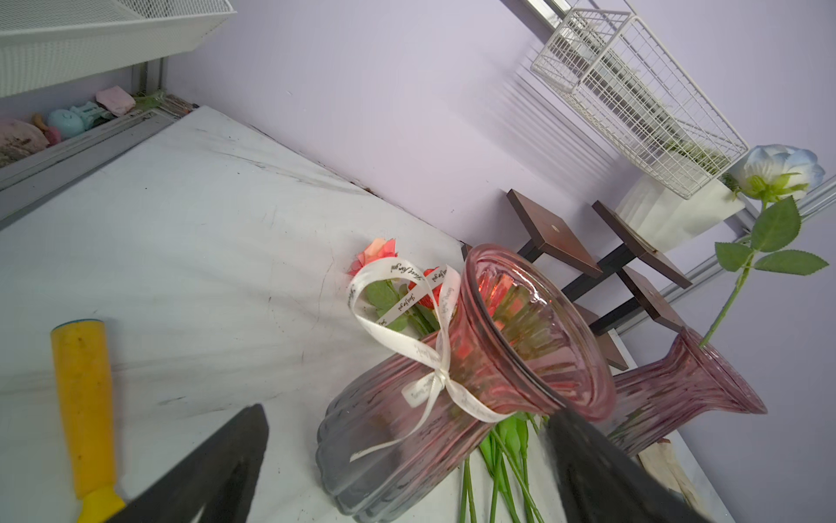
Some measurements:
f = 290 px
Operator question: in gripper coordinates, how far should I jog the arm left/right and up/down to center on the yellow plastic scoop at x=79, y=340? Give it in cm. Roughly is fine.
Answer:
left: 22 centimeters; down: 4 centimeters
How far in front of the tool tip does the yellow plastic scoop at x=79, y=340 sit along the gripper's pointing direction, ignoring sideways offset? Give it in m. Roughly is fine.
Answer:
approx. 0.09 meters
